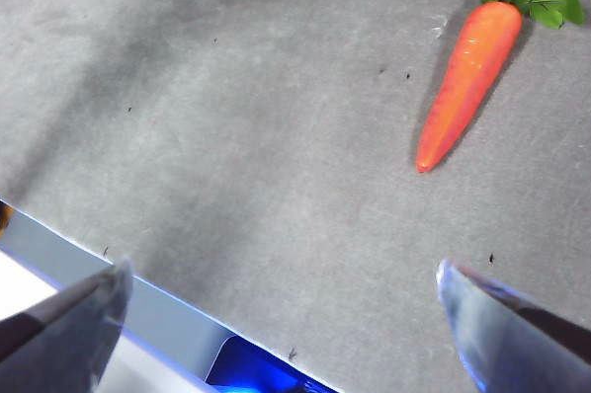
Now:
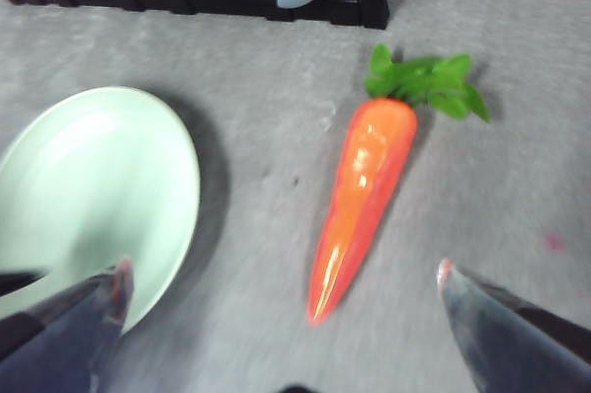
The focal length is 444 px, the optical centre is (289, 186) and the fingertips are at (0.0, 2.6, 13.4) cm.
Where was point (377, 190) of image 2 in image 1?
[483, 72]
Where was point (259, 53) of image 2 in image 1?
out of view
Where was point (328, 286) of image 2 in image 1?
[434, 146]
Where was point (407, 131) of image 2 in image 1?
[513, 29]
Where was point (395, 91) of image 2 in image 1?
out of view
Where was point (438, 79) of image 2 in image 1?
out of view
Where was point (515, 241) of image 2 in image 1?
out of view
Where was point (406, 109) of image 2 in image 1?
[514, 10]
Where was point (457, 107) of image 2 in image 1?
[554, 17]
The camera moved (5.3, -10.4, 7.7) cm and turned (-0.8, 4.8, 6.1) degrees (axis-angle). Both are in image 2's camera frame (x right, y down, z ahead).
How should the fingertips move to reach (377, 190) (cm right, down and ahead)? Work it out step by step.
Match in image 1: (483, 72)
Lens distortion: small
With the camera's turn undone = (483, 72) rotated by (0.8, -4.8, -6.1) degrees = (428, 51)
Disparity in y = 51 − 190 = -139 px
Pixels from centre = 51 − 186 = -135 px
Depth = (focal length × move down − pixels from centre × move ahead) ÷ disparity = (444 × (-10.4) − (-135) × 7.7) ÷ (-139) = (-4617.6 − (-1039.5)) ÷ (-139) = -3578.1 ÷ (-139) = 25.7 cm
Right of the camera = (x − centre x) × depth ÷ focal length = (377 − 289) × 25.7 ÷ 444 = 5.1 cm
Down from the camera = (y − centre y) × depth ÷ focal length = (190 − 186) × 25.7 ÷ 444 = 0.2 cm
From the fingertips = (right, down, depth) − fingertips = (5.1, 0.2, 25.7) − (0.0, 2.6, 13.4) = (5.1, -2.4, 12.3) cm
Is that point where the fingertips would close? no
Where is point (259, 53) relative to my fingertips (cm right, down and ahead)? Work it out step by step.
Match in image 1: out of view, so can't triangulate
Estimated depth ≈ 34.8 cm
Right of the camera = (x − centre x) × depth ÷ focal length = (259 − 289) × 34.8 ÷ 444 = -2.4 cm
Down from the camera = (y − centre y) × depth ÷ focal length = (53 − 186) × 34.8 ÷ 444 = -10.4 cm
From the fingertips = (right, down, depth) − fingertips = (-2.4, -10.4, 34.8) − (0.0, 2.6, 13.4) = (-2.4, -13.0, 21.4) cm
Is that point where the fingertips would close? no
